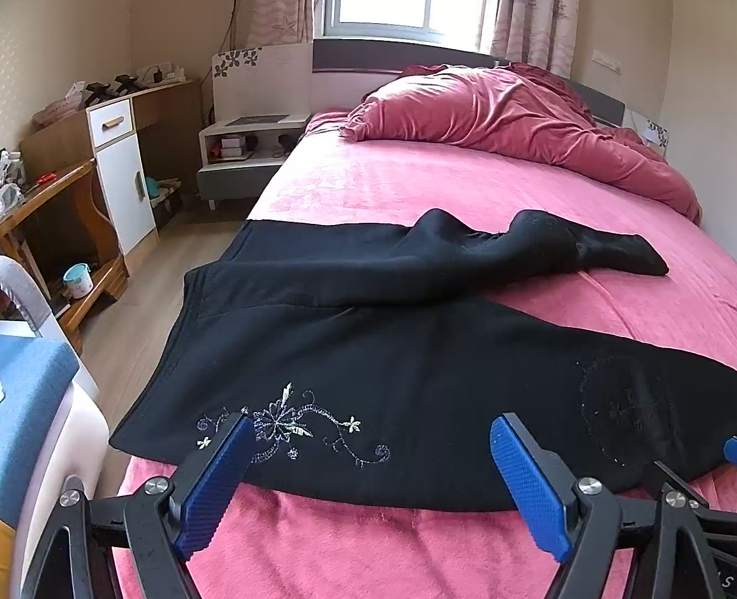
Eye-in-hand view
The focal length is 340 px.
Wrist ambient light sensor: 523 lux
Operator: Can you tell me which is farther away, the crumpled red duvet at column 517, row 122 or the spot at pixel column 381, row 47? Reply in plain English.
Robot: The spot at pixel column 381, row 47 sits farther back.
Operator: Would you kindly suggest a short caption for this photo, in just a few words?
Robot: Embroidered black garment on a bed
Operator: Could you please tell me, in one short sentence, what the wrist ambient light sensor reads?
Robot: The wrist ambient light sensor reads 523 lux.
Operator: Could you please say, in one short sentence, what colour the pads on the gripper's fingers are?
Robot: The pads on the gripper's fingers are blue.
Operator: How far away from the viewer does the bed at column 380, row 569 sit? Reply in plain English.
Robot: Estimated at 7.0 in.
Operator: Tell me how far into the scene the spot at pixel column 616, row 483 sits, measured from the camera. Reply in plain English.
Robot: Approximately 8.0 in.
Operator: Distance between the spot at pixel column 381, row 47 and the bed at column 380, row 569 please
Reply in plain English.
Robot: Estimated: 73.8 in.
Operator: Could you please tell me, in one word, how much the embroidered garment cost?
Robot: Unknown
